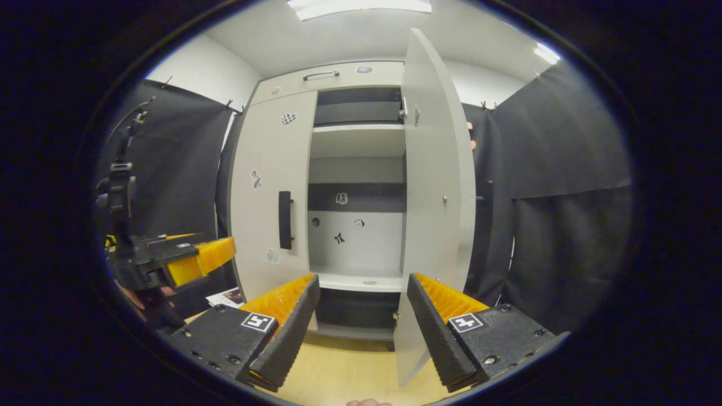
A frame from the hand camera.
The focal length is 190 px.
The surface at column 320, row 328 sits 455 millimetres from the camera.
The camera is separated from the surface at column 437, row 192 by 194 millimetres.
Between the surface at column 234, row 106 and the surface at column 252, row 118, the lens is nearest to the surface at column 252, row 118.
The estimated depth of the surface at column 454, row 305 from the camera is 87 millimetres.
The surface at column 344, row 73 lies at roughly 406 millimetres from the camera.
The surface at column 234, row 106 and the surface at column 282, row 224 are 1230 millimetres apart.
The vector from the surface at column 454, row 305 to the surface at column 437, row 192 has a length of 142 millimetres.
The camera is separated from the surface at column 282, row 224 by 379 millimetres.
